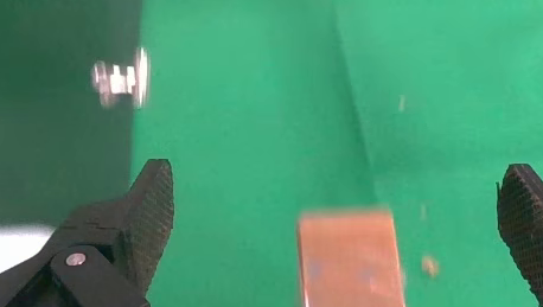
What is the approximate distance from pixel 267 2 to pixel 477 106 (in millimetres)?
307

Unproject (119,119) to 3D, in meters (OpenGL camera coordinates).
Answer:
(-0.189, 0.043, -0.659)

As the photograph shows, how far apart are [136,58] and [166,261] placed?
0.29 m

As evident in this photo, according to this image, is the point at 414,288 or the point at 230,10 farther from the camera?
the point at 230,10

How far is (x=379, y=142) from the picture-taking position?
57.2 centimetres

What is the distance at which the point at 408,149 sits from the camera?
22.22 inches

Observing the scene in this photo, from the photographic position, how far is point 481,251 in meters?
0.50

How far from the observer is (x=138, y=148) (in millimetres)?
602

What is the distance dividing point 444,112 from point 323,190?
173 millimetres

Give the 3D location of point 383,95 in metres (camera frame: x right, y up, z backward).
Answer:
(0.133, 0.069, -0.605)

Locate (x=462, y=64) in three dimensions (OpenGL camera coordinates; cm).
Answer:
(23.6, 11.0, -62.0)

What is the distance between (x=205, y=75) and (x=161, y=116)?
0.07 meters

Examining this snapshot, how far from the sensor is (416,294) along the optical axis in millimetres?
486

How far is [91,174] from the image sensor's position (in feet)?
2.05

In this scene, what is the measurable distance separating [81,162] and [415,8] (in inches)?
18.38

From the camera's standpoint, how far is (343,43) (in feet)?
2.14

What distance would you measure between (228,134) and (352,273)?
35.3 centimetres

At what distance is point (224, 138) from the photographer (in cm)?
59.3

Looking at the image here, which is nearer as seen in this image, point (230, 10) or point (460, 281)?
point (460, 281)

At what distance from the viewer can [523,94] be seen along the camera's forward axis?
23.31 inches
